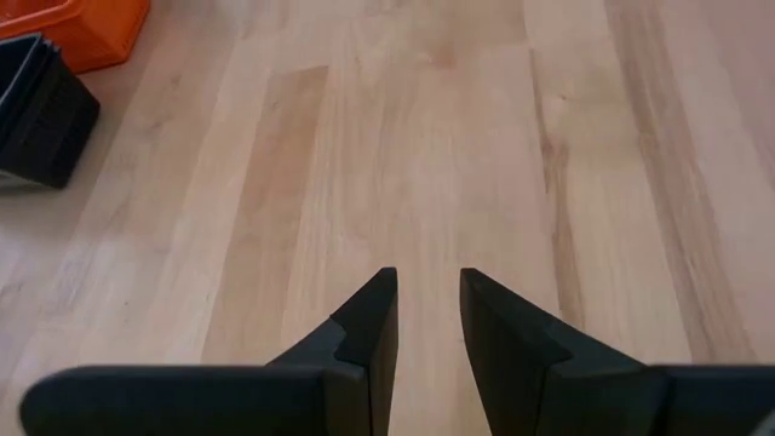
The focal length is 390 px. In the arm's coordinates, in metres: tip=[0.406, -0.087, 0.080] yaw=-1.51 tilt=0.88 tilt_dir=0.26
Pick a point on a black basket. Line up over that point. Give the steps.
Black basket: at (50, 107)
Spot straight below the gripper: (457, 352)
Gap right in the picture ~ -0.290 m
Gap up in the picture ~ 0.186 m
Picture right, in the arm's axes = (cos(yaw), sin(yaw)) = (cos(-1.51), sin(-1.51)) = (0.061, -0.998)
Picture up, in the arm's axes = (-sin(yaw), cos(yaw)) = (0.998, 0.061)
Move = gap right * picture right + gap up * picture up = -0.290 * (0.061, -0.998) + 0.186 * (0.998, 0.061) = (0.168, 0.301) m
New position = tip + move = (0.406, -0.087) + (0.168, 0.301) = (0.574, 0.214) m
Distance to move = sqrt(0.168**2 + 0.301**2) = 0.345 m
Already lined up (within 0.02 m)? 0.345 >= 0.02, so no
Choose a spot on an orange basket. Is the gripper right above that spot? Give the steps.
Orange basket: at (92, 26)
Spot straight below the gripper: (457, 352)
Gap right in the picture ~ -0.283 m
Gap up in the picture ~ 0.273 m
Picture right, in the arm's axes = (cos(yaw), sin(yaw)) = (cos(-1.51), sin(-1.51)) = (0.061, -0.998)
Picture up, in the arm's axes = (-sin(yaw), cos(yaw)) = (0.998, 0.061)
Move = gap right * picture right + gap up * picture up = -0.283 * (0.061, -0.998) + 0.273 * (0.998, 0.061) = (0.255, 0.299) m
New position = tip + move = (0.406, -0.087) + (0.255, 0.299) = (0.661, 0.212) m
Distance to move = sqrt(0.255**2 + 0.299**2) = 0.393 m
Lined up (within 0.02 m)? 0.393 >= 0.02, so no
